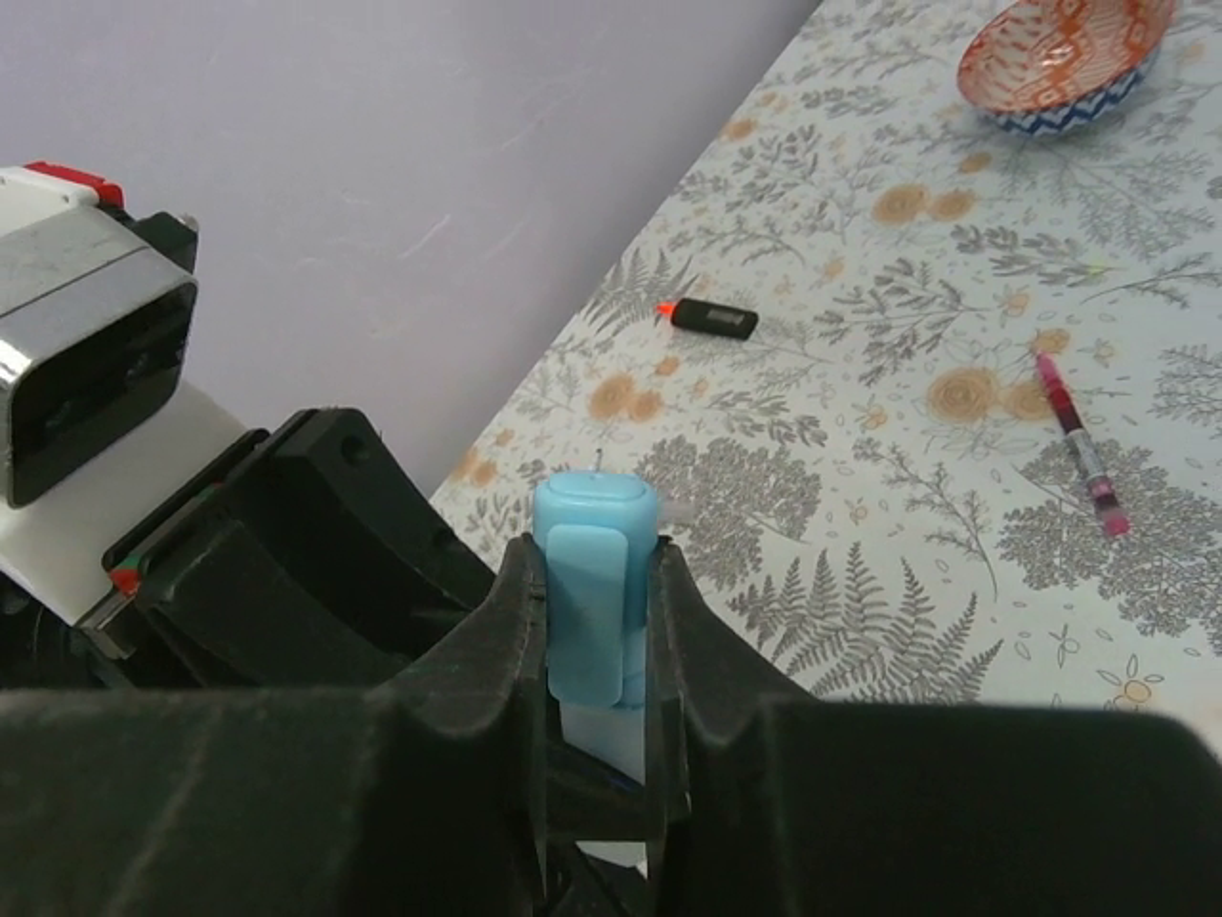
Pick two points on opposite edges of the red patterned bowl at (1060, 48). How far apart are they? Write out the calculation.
Actual span ~ 11.2 cm
Edges: (959, 67), (1146, 67)
Apparent span = 1146 - 959 = 187 px
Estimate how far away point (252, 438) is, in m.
0.182
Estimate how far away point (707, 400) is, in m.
0.566
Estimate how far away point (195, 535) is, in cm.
14.9
